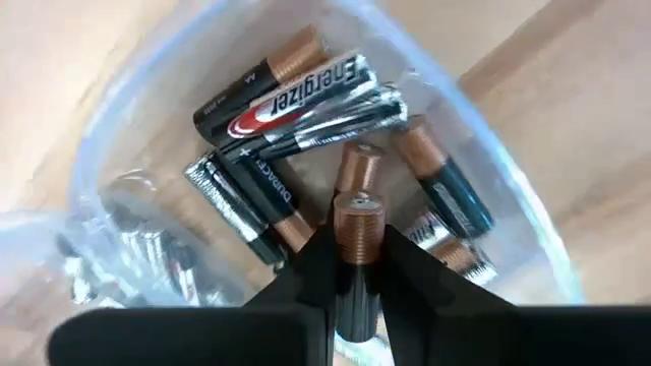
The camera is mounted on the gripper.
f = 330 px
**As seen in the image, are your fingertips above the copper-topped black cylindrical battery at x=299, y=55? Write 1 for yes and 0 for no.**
0.

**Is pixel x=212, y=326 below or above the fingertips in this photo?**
Below.

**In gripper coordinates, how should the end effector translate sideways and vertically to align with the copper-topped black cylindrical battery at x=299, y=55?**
Left by 0.019 m; up by 0.059 m.

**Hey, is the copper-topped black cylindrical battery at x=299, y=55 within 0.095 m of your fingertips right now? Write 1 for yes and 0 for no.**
1

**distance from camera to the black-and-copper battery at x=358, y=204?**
About 0.089 m.

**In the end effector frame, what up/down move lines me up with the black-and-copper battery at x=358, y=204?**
Up by 0.020 m.

